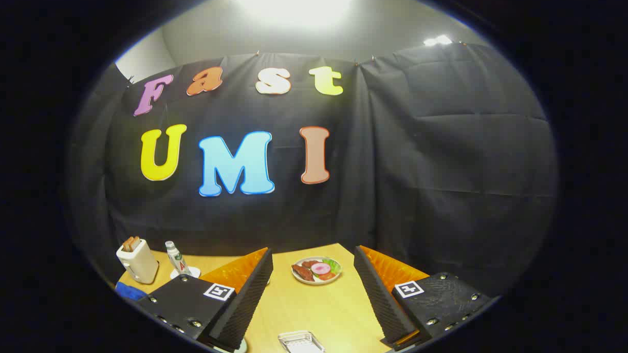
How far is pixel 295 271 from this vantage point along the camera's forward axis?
2.007 feet

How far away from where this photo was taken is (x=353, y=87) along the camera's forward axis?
3.141ft

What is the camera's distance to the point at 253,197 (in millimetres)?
738

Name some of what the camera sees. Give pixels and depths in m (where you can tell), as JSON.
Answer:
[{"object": "small rectangular metal mesh container", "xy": [300, 345]}, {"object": "small bottle", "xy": [176, 257]}, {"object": "cream toaster", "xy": [137, 260]}, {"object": "wooden table", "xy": [310, 305], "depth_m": 0.394}]

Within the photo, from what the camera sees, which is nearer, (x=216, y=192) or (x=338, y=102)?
(x=216, y=192)

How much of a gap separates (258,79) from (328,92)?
41.4 cm

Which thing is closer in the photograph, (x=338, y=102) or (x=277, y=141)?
(x=277, y=141)

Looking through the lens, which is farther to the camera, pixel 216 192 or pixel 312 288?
pixel 216 192

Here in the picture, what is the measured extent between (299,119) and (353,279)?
0.899 metres

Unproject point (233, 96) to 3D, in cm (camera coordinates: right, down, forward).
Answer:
(-40.6, -47.1, 69.4)

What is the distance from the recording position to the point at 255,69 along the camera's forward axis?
2.383 feet

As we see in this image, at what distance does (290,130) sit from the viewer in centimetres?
81.1

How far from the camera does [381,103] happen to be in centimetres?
85.6

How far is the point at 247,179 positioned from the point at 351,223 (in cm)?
66.2

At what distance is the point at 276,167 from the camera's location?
2.567ft

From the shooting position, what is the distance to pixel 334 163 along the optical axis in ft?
3.075

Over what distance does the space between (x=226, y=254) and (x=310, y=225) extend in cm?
49.5

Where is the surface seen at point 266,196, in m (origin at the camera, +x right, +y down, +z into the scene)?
(-0.225, 0.107, 0.768)
